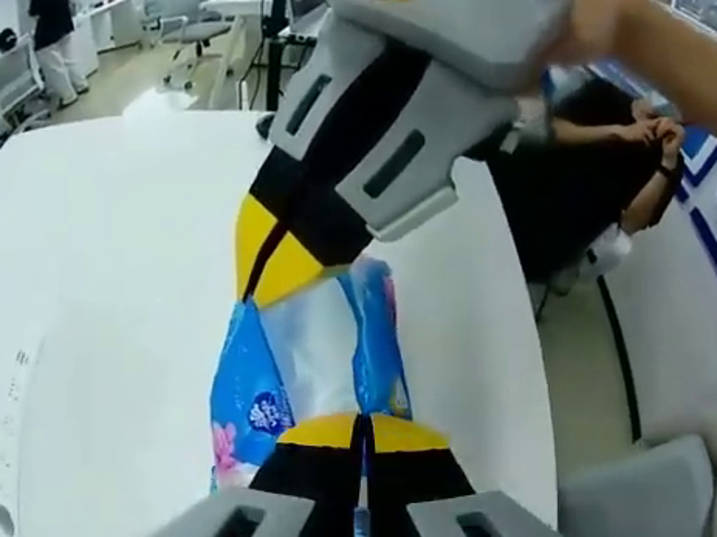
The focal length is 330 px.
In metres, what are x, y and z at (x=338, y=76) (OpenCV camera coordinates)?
(-0.007, -0.067, 0.100)

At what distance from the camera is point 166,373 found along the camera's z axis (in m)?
0.252

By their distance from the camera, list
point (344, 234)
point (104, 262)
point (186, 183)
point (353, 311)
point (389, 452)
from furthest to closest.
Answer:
point (186, 183) → point (104, 262) → point (353, 311) → point (344, 234) → point (389, 452)

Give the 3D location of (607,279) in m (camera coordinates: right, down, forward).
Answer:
(1.312, 0.063, 1.355)

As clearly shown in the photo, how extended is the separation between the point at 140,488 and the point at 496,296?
0.417 m

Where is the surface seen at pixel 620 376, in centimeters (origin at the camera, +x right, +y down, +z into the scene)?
(125.1, 52.9, 112.9)

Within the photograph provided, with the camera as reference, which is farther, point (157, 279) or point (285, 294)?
point (157, 279)

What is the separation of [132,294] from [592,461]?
1564 mm

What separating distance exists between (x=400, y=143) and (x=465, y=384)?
26.1 cm

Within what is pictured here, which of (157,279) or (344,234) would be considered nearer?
(344,234)

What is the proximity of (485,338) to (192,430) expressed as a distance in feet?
0.978

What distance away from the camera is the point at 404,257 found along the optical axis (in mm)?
366

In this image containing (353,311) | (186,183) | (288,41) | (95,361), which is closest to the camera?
(353,311)

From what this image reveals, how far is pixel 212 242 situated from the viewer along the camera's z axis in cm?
34.0

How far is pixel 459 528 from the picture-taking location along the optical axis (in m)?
0.046

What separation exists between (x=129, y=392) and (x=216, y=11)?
6.331 feet

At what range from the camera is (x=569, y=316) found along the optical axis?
1282 mm

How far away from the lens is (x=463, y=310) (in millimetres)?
337

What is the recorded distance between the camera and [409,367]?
0.962 ft

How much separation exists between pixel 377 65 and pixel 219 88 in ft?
7.271

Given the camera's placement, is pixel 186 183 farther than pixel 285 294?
Yes

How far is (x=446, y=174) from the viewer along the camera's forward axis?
9.3cm

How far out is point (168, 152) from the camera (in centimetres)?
42.0
